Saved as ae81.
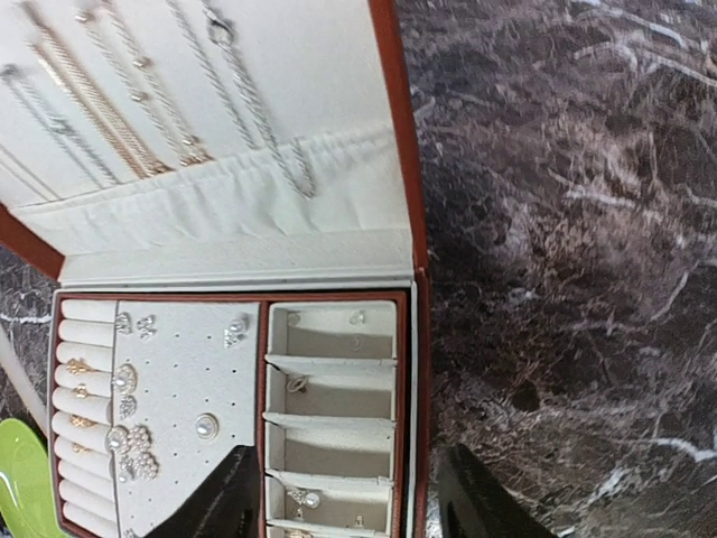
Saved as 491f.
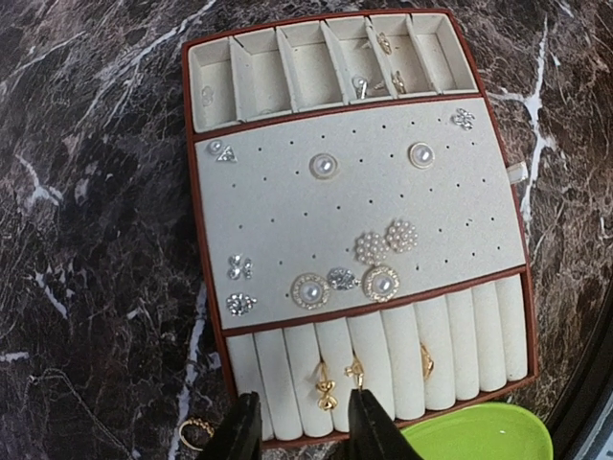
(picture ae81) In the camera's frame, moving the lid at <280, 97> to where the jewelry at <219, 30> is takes 1.4 cm to the left, 1.2 cm up and 2.1 cm back.
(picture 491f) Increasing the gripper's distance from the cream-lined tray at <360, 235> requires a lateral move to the left.
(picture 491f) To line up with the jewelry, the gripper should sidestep right.
